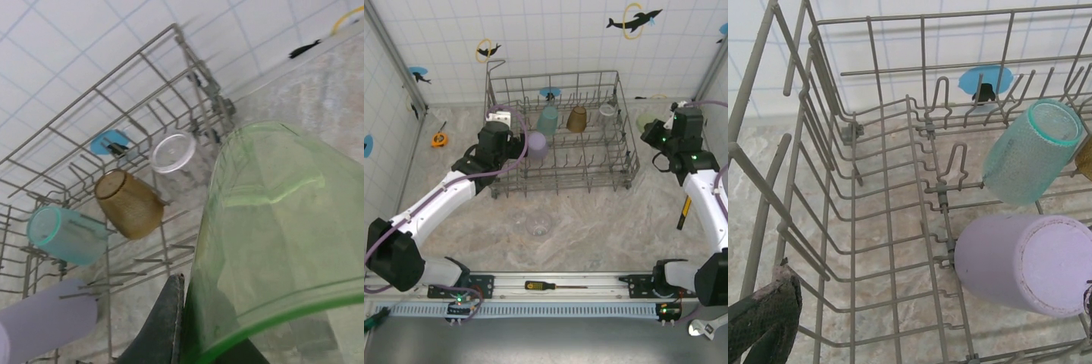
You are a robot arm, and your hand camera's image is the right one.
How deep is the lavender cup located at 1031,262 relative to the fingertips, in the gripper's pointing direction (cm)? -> 6.8 centimetres
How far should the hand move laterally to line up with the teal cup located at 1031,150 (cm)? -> right 7.9 centimetres
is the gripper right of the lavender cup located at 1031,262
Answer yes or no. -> no
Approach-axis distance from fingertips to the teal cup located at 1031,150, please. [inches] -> 7.4 inches
